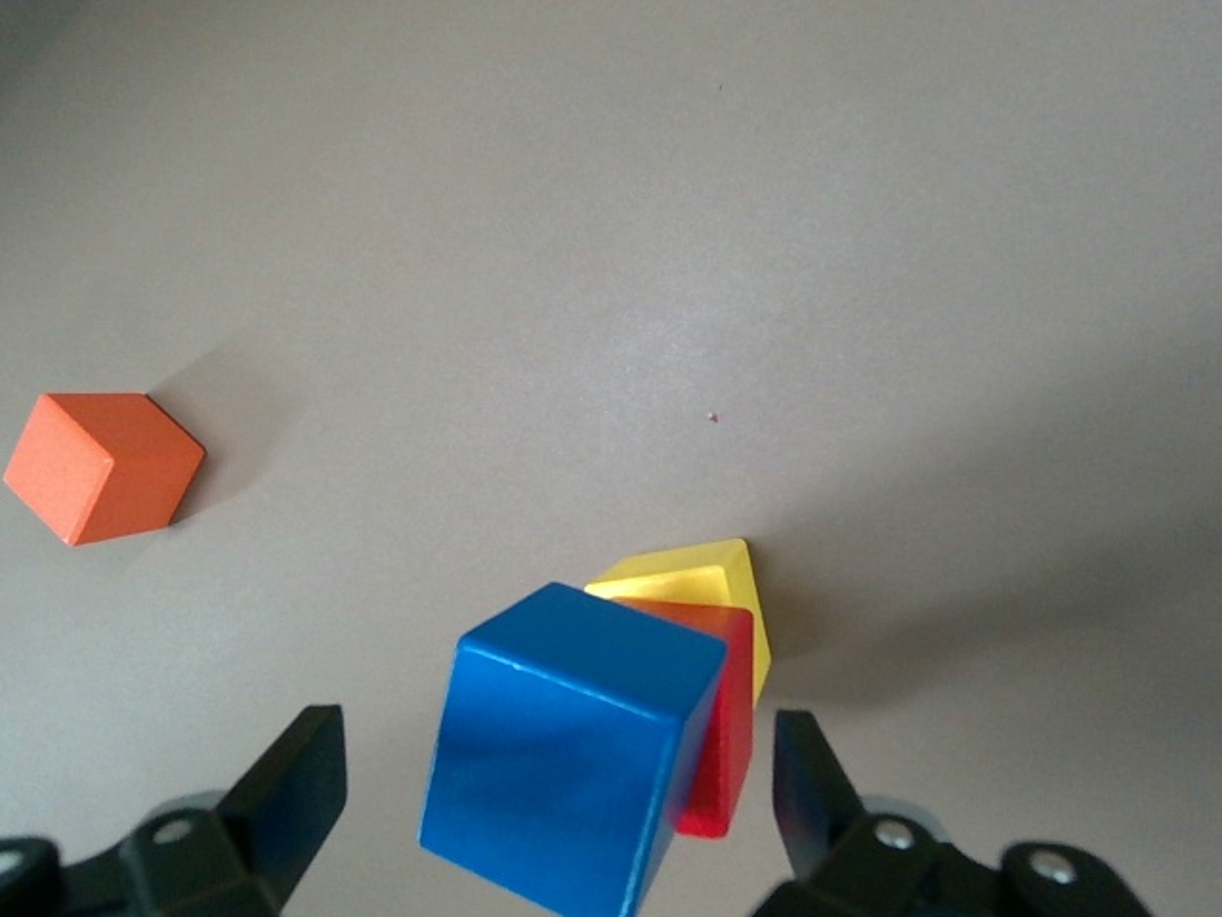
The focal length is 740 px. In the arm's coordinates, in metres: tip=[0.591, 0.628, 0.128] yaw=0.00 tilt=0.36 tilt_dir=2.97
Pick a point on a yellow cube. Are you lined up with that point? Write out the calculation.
Yellow cube: pixel (701, 574)
Going straight down, the gripper lands at: (567, 730)
Error right in the image: about 0.012 m
Error up in the image: about 0.019 m
Image right, in the arm's axes = (cos(yaw), sin(yaw)) = (cos(0.00), sin(0.00)) = (1.000, 0.000)
Image up, in the arm's axes = (-sin(yaw), cos(yaw)) = (0.000, 1.000)
Move = error right * image right + error up * image up = 0.012 * (1.000, 0.000) + 0.019 * (0.000, 1.000) = (0.012, 0.019) m
Target = tip + move = (0.591, 0.628) + (0.012, 0.019) = (0.603, 0.647) m
Distance to move = sqrt(0.012^2 + 0.019^2) = 0.022 m
Lined up (within 0.02 m)? 0.022 >= 0.02, so no
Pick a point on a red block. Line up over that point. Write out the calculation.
Red block: pixel (104, 467)
Going straight down, the gripper lands at: (567, 730)
Error right in the image: about -0.251 m
Error up in the image: about 0.052 m
Image right, in the arm's axes = (cos(yaw), sin(yaw)) = (cos(0.00), sin(0.00)) = (1.000, 0.000)
Image up, in the arm's axes = (-sin(yaw), cos(yaw)) = (0.000, 1.000)
Move = error right * image right + error up * image up = -0.251 * (1.000, 0.000) + 0.052 * (0.000, 1.000) = (-0.251, 0.052) m
Target = tip + move = (0.591, 0.628) + (-0.251, 0.052) = (0.340, 0.680) m
Distance to move = sqrt((-0.251)^2 + 0.052^2) = 0.256 m
Lined up before the move (within 0.02 m)? 0.256 >= 0.02, so no
